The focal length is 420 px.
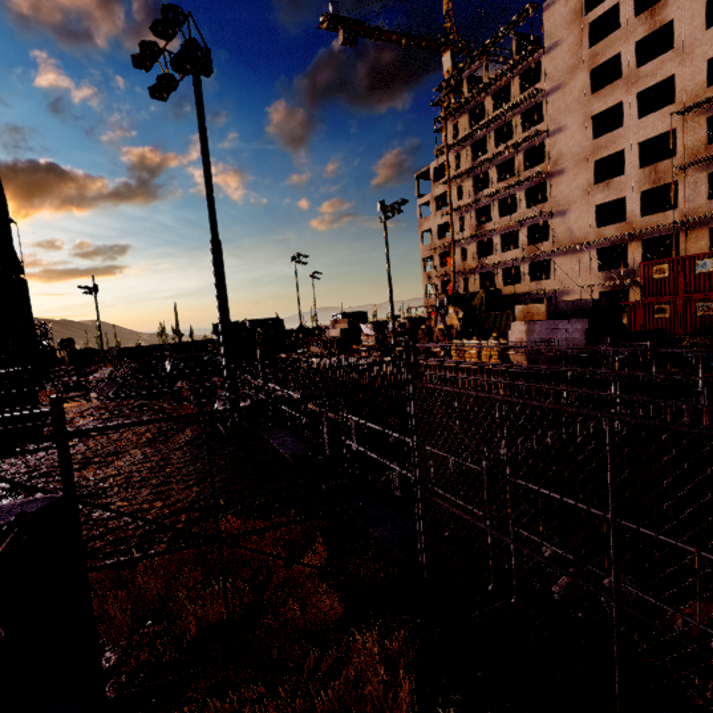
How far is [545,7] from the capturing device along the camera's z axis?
141 ft

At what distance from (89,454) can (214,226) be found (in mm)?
7445

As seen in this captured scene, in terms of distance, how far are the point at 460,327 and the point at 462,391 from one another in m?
24.1

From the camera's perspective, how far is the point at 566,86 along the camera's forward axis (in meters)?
42.0

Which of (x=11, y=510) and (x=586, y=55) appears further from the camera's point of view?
(x=586, y=55)

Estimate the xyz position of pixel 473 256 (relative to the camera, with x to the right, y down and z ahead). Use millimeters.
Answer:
(15040, -12960, 55702)

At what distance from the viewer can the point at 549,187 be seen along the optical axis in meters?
44.9

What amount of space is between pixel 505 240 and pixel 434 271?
10537 mm

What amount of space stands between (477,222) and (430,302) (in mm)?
13929

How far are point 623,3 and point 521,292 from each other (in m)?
26.0

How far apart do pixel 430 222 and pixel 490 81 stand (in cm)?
1879

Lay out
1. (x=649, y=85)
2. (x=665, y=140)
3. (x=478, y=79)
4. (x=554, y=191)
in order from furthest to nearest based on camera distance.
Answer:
1. (x=478, y=79)
2. (x=554, y=191)
3. (x=665, y=140)
4. (x=649, y=85)

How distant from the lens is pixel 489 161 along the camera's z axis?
51099mm

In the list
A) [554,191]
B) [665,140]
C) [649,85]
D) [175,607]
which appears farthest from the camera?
[554,191]

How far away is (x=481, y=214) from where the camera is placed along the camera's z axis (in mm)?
55841

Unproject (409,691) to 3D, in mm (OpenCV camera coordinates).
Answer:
(402, 2549, 3245)

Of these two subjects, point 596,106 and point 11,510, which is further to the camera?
point 596,106

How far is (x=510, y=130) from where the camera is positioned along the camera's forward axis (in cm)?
5253

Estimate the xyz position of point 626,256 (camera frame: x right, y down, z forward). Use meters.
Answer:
(26.85, -10.00, 43.62)

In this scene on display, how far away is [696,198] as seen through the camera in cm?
3361

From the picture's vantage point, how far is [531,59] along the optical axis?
44992 millimetres

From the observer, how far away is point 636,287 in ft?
126

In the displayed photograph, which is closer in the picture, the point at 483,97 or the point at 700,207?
the point at 700,207
